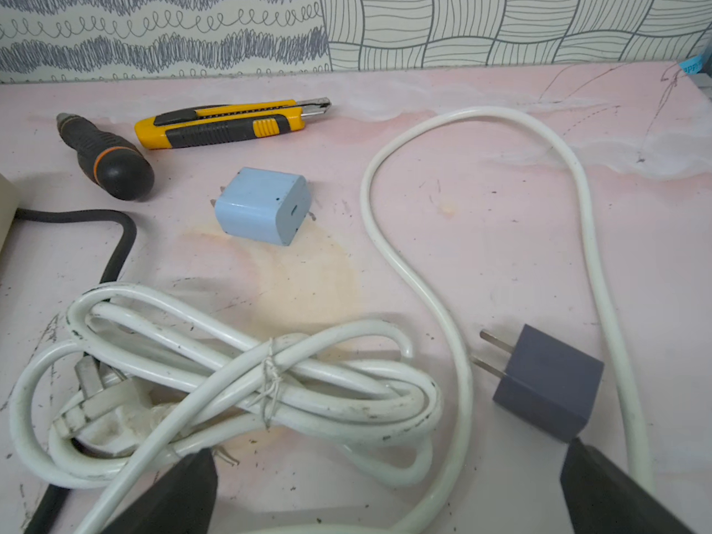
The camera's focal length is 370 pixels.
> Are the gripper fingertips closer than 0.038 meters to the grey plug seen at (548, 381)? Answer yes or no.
No.
